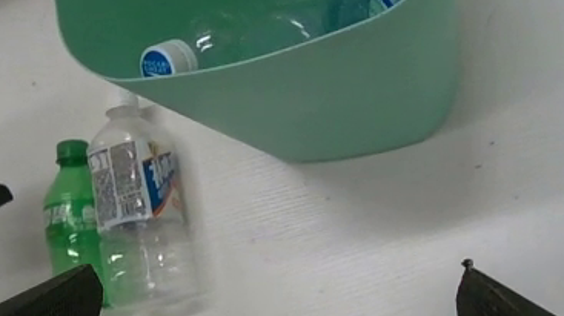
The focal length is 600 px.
[request] Estimate the left/right move needed to align the gripper with the bin seen at (317, 111). Use millimetres. Answer in JSON. Positive means left.
[reply] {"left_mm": -15}
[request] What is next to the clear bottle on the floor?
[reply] A green bottle is next to the clear bottle.
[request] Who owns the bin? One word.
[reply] Unknown
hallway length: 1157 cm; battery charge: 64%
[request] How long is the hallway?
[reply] The hallway is 1157 cm long.
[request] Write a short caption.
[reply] Plastic bottles lie in and beside a container on a pale surface.
